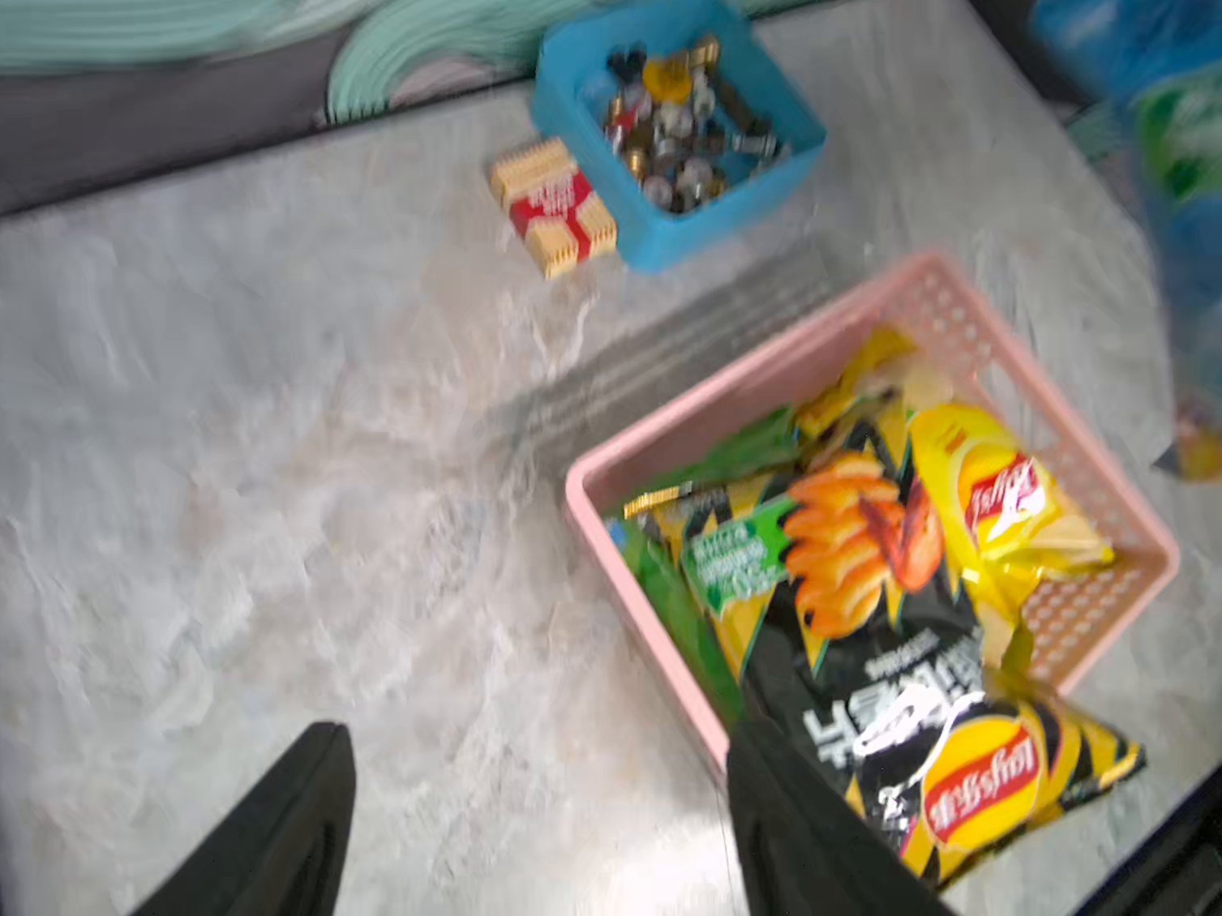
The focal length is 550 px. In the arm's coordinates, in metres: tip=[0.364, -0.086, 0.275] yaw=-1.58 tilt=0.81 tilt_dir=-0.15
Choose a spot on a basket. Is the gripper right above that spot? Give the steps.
Basket: pixel (1082, 614)
Where the gripper would land: (482, 669)
Gap right in the image ~ 0.382 m
Gap up in the image ~ 0.028 m
Image right, in the arm's axes = (cos(yaw), sin(yaw)) = (cos(-1.58), sin(-1.58)) = (-0.009, -1.000)
Image up, in the arm's axes = (-sin(yaw), cos(yaw)) = (1.000, -0.009)
Move = gap right * image right + gap up * image up = 0.382 * (-0.009, -1.000) + 0.028 * (1.000, -0.009) = (0.025, -0.382) m
New position = tip + move = (0.364, -0.086) + (0.025, -0.382) = (0.389, -0.468) m
Length of the move = sqrt(0.025**2 + (-0.382)**2) = 0.383 m
Lined up (within 0.02 m)? 0.383 >= 0.02, so no
